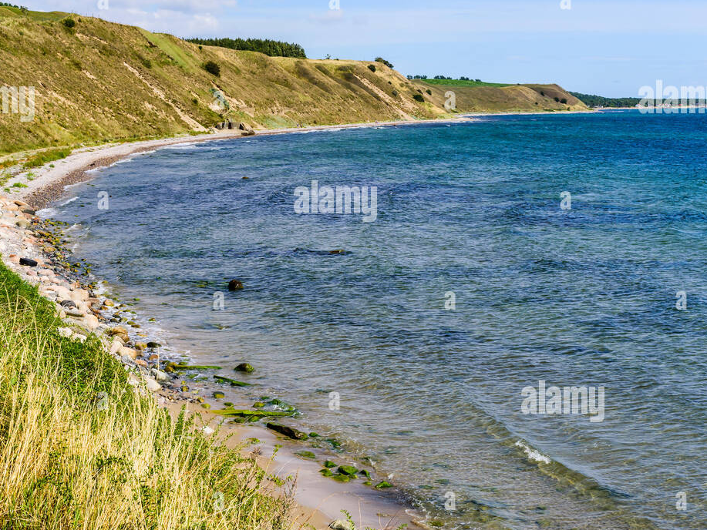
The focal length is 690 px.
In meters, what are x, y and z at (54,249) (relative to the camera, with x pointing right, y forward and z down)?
(-12.15, 27.81, -0.61)

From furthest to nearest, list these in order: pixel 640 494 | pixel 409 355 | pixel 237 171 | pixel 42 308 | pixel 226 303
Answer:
pixel 237 171, pixel 226 303, pixel 409 355, pixel 42 308, pixel 640 494

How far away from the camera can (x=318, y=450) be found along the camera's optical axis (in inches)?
513

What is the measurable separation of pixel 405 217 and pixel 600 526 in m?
28.8

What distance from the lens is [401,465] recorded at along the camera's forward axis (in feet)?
41.1

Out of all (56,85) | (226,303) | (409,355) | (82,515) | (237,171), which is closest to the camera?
(82,515)

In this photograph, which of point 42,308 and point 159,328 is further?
point 159,328

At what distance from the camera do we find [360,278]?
83.0 ft

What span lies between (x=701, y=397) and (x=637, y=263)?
42.6 feet

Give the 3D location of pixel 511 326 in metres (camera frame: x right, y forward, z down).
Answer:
(4.48, 19.88, 1.73)

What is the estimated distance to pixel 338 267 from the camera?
2693 centimetres

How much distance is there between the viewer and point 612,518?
10.9 m

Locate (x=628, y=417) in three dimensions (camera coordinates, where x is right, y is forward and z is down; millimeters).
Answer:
(5582, 14351, 3098)

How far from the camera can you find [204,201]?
143 feet

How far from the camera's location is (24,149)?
5799cm

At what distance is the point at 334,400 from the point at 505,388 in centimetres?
386

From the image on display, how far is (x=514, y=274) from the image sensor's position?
25.6 m

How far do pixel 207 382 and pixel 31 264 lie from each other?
424 inches

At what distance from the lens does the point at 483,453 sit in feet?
42.6

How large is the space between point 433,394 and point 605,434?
3.61 metres

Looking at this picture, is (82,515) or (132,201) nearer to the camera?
(82,515)

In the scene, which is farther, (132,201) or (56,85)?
(56,85)

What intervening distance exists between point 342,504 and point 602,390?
739 cm
